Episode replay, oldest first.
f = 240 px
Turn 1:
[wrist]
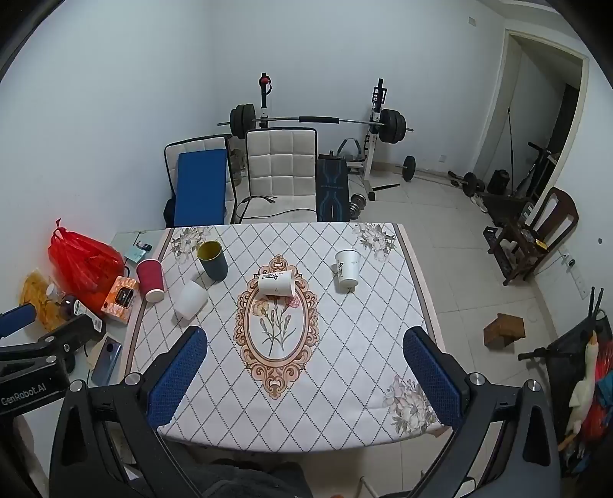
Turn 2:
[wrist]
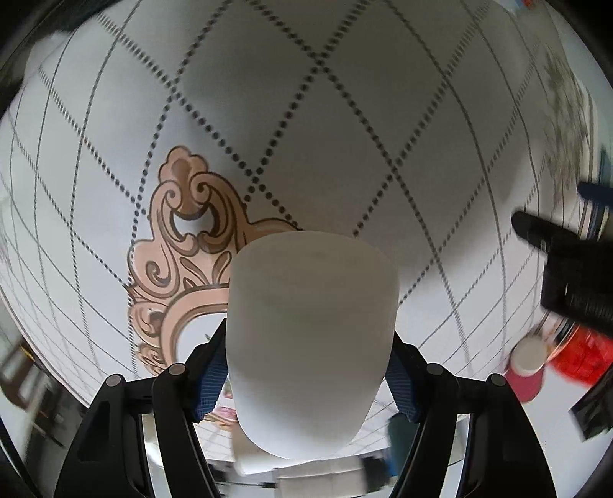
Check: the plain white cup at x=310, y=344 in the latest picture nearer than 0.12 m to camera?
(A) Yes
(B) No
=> (A)
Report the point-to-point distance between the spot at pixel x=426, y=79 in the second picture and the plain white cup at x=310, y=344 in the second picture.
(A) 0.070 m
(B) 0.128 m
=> (B)
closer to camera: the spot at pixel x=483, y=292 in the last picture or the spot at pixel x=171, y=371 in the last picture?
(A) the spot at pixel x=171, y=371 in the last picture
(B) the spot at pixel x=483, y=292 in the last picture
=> (A)
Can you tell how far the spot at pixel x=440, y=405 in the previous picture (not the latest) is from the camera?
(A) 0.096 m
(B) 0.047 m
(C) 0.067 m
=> (C)
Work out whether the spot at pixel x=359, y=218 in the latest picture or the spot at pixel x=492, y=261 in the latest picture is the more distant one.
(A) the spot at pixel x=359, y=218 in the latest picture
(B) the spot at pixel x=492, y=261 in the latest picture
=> (B)
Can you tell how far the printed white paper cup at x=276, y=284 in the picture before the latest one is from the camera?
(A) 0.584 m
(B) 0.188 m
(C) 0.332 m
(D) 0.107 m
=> (A)
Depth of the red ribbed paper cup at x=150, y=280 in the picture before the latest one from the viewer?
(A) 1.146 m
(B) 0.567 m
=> (B)
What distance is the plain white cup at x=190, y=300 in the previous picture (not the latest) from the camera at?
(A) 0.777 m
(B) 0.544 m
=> (B)
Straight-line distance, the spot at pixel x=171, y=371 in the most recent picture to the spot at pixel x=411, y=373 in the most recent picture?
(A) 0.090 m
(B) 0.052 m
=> (A)
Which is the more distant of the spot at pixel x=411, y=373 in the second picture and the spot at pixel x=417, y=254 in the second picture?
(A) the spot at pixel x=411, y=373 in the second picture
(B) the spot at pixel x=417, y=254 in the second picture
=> (B)
